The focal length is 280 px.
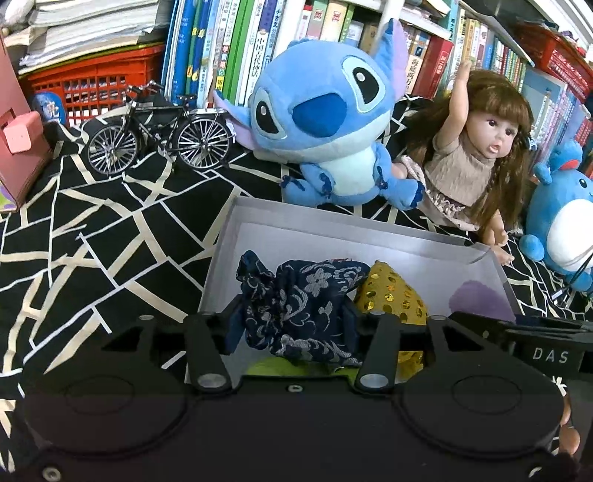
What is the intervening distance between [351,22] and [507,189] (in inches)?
11.73

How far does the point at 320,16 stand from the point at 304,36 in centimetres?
3.6

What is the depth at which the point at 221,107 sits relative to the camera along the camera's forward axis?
0.919 ft

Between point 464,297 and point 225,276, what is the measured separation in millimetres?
202

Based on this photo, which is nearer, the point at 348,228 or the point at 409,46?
the point at 348,228

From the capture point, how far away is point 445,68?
10.95 inches

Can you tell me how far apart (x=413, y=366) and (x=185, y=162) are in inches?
11.92

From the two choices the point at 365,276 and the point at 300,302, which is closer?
the point at 300,302

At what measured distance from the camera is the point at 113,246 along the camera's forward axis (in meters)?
0.201

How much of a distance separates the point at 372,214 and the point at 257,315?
0.218 metres

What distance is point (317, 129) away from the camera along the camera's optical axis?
0.223 metres

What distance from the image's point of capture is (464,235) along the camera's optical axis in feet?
1.074

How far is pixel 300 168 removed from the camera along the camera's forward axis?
304 millimetres

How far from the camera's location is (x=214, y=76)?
28.1 centimetres

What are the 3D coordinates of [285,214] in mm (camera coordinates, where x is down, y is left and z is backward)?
(-17, 8, -241)

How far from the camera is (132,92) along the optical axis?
23.5 centimetres

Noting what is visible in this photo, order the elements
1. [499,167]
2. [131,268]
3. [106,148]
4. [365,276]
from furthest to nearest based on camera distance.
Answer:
[499,167], [106,148], [131,268], [365,276]

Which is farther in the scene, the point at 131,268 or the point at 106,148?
the point at 106,148

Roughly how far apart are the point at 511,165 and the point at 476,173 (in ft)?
0.177

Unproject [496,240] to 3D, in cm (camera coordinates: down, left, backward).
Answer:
(0.9, -27.1, -30.0)

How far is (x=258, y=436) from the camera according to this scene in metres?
0.042

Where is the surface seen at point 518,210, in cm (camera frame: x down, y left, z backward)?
(-3.3, -30.6, -28.6)

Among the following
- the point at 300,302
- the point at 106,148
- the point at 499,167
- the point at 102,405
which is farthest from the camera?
the point at 499,167
